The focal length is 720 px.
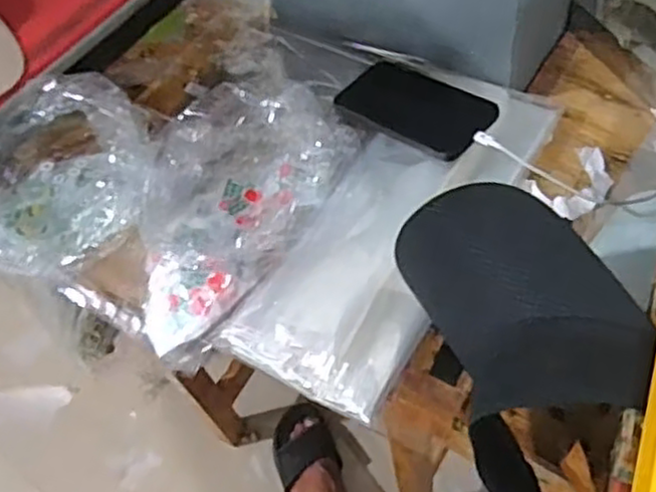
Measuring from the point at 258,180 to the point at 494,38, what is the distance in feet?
0.867

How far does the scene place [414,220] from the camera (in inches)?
21.25

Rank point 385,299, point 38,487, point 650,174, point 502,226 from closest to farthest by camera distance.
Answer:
1. point 502,226
2. point 385,299
3. point 650,174
4. point 38,487

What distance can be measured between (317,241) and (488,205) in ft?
0.571

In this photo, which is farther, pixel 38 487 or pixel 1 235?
pixel 38 487

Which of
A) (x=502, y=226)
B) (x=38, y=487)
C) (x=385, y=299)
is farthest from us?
(x=38, y=487)

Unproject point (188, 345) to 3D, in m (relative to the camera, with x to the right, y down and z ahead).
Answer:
(-0.115, 0.083, 0.623)

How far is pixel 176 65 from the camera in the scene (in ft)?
2.709

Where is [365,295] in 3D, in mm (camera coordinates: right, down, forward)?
(31, 41, 597)

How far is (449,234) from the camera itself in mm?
532

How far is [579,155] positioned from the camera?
0.678 m

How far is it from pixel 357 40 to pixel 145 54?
249 millimetres

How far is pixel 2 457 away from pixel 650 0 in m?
1.331

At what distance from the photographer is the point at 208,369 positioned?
122.5cm

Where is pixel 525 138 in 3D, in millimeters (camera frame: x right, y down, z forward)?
(192, -105, 682)

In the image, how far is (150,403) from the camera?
1436 millimetres

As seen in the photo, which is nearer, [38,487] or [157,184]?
[157,184]

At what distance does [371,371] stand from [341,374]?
0.079ft

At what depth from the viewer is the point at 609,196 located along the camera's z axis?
657mm

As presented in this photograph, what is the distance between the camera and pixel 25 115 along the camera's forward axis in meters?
0.703

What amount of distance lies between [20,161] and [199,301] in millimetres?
245

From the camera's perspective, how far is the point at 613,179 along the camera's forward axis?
2.192 feet
